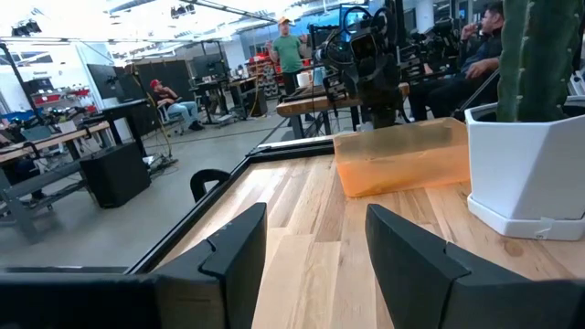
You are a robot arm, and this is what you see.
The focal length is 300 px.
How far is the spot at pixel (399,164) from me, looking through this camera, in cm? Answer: Roughly 49.1cm.
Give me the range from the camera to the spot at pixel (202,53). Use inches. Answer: About 220.6in from the camera.
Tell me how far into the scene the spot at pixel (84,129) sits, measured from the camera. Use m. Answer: Somewhere near 3.339m.
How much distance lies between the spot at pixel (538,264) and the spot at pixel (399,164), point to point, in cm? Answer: They're about 22.8cm apart.
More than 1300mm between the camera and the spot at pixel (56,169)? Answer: Yes
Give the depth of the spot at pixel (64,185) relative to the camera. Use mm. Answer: Its depth is about 3608mm.
